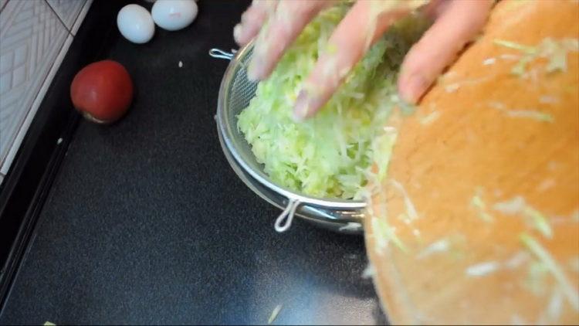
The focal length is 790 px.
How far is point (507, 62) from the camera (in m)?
0.593
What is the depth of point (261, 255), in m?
0.786
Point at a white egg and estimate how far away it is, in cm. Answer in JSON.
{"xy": [136, 24], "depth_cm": 95.2}
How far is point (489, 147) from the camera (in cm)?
56.3
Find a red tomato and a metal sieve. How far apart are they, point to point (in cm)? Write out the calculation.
Red tomato: pixel (102, 91), depth ≈ 87.5 cm
Metal sieve: pixel (254, 170), depth ≈ 71.8 cm
Gap across the image ≈ 19.6 cm
Depth gap = 87.5 - 71.8 = 15.7 cm
Straight-line distance = sqrt(gap across the image^2 + depth gap^2) = sqrt(19.6^2 + 15.7^2) = 25.1 cm
